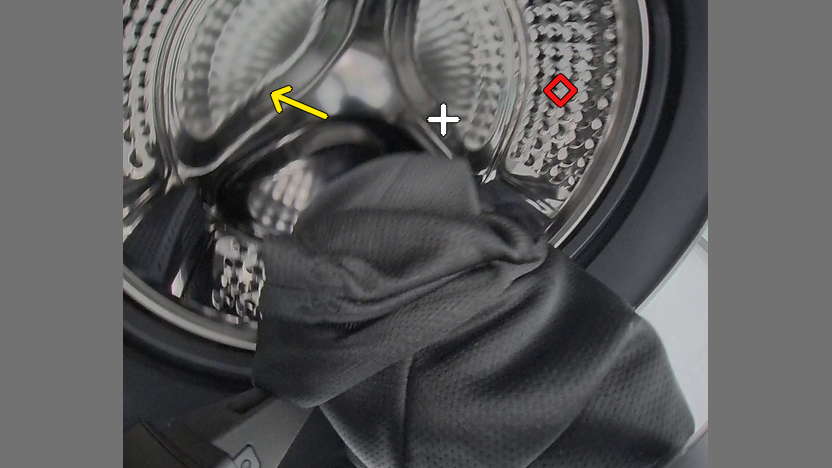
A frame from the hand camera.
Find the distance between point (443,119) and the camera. About 27.2 cm.
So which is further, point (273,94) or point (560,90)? Point (560,90).
